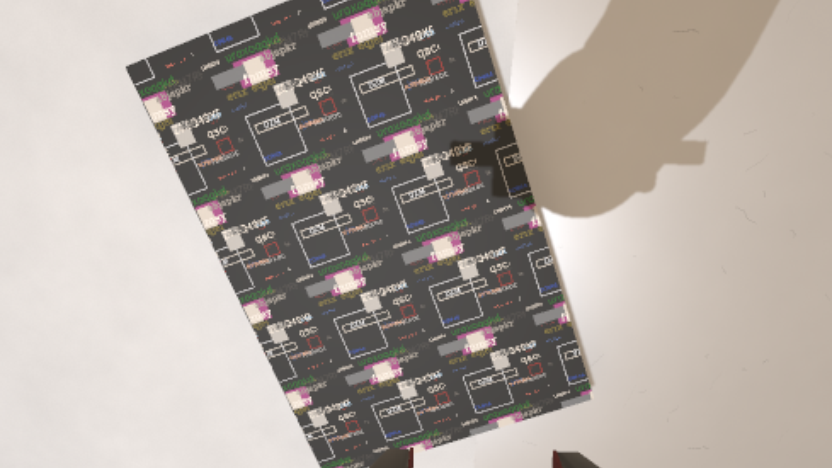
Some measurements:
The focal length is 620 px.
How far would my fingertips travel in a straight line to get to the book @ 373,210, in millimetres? Approx. 190 millimetres
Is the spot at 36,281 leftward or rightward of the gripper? Left
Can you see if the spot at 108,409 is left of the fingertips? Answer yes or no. Yes
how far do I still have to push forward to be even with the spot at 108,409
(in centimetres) Approx. 20.0 centimetres
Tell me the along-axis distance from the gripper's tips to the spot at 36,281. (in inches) Approx. 7.8 inches
